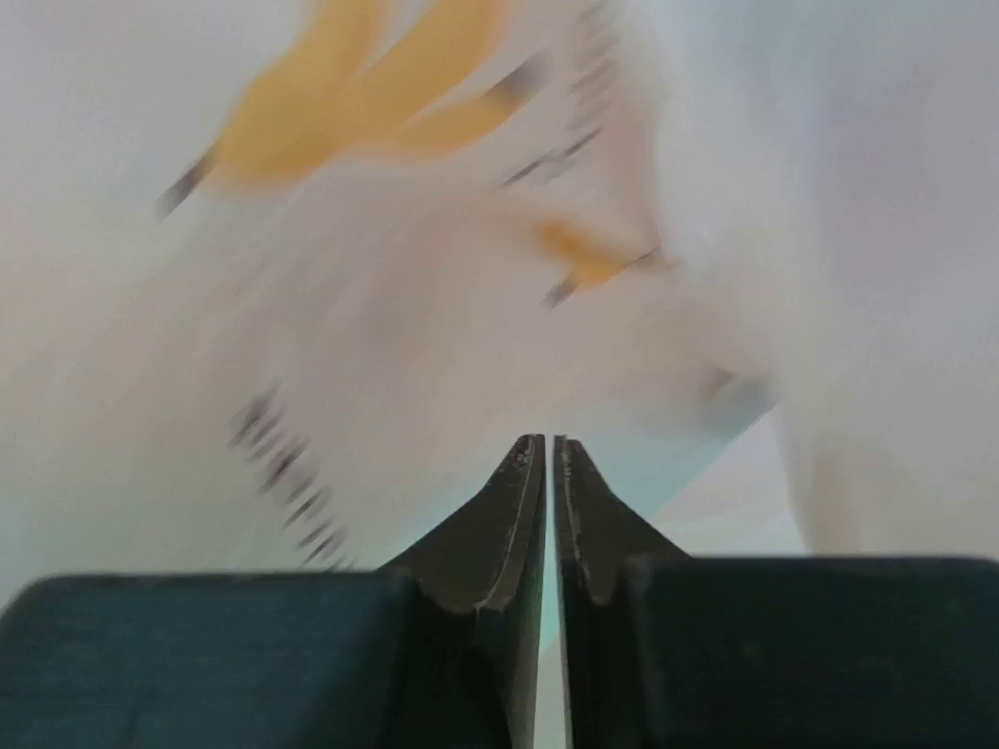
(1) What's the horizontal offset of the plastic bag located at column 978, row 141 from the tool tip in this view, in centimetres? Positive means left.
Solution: -17
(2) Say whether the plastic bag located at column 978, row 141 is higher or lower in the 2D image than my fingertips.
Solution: higher
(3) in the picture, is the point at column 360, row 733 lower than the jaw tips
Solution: yes
